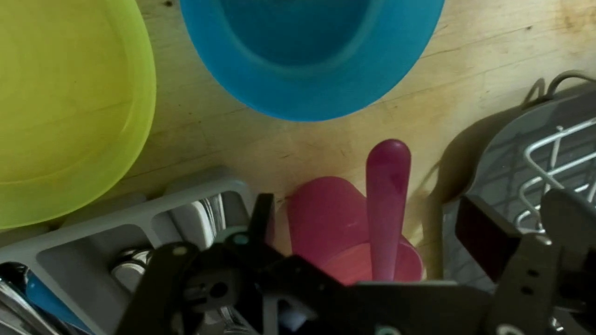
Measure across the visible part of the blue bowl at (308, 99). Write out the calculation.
Actual span ~ 10.4 cm
Opposite edges: (201, 60), (416, 60)
Span in the image = 416 - 201 = 215 px
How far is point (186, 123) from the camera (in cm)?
20.9
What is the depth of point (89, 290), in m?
0.217
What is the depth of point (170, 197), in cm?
18.4
